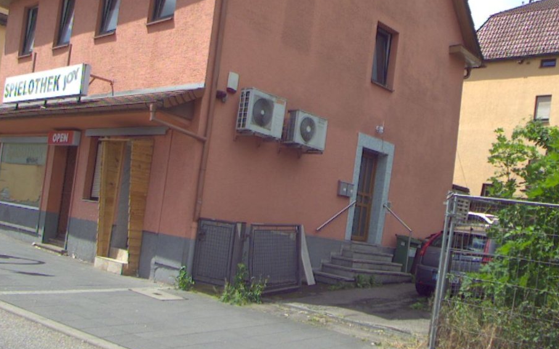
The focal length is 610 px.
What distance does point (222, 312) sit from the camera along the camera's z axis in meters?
8.65

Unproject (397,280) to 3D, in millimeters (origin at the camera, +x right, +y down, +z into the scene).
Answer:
(2665, 2293, 13467)

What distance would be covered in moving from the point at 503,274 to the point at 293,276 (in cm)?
560

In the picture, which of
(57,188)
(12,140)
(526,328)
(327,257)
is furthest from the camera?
(12,140)

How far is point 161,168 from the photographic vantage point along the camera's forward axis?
11346mm

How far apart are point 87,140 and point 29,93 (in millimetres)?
1866

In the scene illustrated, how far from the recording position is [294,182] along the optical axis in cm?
1237

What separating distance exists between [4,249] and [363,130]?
8198mm

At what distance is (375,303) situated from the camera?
1108 centimetres

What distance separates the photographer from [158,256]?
11022 mm

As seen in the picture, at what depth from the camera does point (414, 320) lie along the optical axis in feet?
31.7

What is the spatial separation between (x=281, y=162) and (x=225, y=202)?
1556 mm

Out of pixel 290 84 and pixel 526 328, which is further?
pixel 290 84

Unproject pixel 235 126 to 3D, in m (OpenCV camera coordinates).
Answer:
(-0.80, -0.84, 11.24)

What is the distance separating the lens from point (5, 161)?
16871mm

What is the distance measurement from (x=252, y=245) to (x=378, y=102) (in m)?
5.71

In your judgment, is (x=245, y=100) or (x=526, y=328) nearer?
(x=526, y=328)

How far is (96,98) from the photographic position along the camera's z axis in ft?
44.5

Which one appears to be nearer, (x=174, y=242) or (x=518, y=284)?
(x=518, y=284)

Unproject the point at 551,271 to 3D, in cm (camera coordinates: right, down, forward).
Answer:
(307, 105, 671)

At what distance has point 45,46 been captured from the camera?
15879 millimetres

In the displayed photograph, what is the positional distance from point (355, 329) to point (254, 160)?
4211mm

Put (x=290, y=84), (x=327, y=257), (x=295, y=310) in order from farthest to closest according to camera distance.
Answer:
(x=327, y=257) → (x=290, y=84) → (x=295, y=310)
